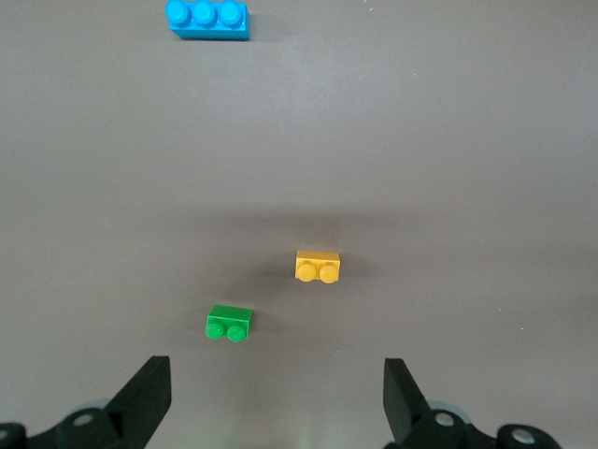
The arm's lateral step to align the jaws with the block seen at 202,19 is 11.0 cm to the left.
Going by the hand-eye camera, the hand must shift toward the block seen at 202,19 up.
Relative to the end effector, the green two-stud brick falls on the left.
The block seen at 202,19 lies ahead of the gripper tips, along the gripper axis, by 29.3 cm.
